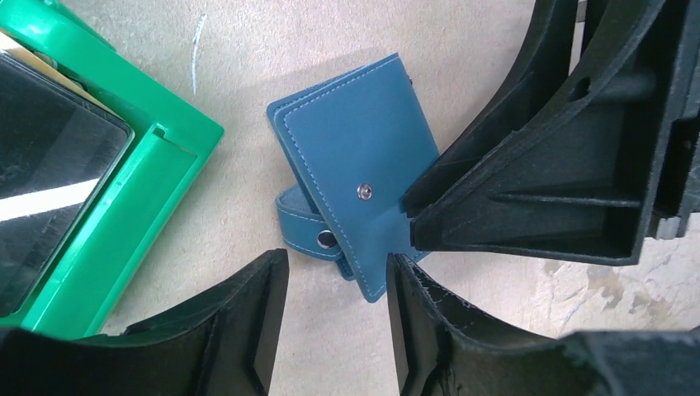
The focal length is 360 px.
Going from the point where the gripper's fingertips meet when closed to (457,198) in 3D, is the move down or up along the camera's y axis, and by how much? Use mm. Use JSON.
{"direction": "up", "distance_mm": 25}

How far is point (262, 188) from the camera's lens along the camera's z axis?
0.597 feet

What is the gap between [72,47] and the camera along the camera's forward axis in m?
0.089

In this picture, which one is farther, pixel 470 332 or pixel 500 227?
pixel 500 227

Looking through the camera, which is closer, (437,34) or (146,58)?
(146,58)

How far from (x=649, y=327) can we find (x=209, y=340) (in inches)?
13.81

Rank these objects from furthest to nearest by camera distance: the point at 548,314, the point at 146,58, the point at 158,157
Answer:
the point at 548,314 → the point at 146,58 → the point at 158,157

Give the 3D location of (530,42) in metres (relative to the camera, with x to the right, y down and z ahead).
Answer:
(0.081, -0.073, 0.162)

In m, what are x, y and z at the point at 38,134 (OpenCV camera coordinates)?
(-0.118, -0.025, 0.130)

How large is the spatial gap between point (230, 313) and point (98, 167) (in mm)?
99

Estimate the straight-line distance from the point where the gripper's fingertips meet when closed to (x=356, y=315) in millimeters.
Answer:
73

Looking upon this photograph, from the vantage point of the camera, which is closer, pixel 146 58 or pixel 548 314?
pixel 146 58

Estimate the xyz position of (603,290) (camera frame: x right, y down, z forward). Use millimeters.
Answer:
(186, 67, 263)

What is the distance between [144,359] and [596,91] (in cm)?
13.5

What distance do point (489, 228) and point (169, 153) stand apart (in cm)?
12.7

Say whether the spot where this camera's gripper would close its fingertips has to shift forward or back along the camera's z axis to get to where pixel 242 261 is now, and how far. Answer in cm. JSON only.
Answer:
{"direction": "forward", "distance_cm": 3.5}

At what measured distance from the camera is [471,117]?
0.212m

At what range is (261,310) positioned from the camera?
0.348 ft

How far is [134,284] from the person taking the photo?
0.170 meters

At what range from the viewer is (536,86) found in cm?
16.0

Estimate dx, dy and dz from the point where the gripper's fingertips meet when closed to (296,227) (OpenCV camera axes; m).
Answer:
(-0.020, -0.012, 0.019)

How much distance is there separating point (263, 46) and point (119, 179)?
0.093 meters

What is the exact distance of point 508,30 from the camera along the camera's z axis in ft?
0.695

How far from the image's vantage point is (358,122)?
16.6 centimetres

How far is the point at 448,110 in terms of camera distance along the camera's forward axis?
0.207 m

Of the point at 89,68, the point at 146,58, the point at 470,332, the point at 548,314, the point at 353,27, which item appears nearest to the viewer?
the point at 470,332

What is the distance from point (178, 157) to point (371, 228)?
0.091m
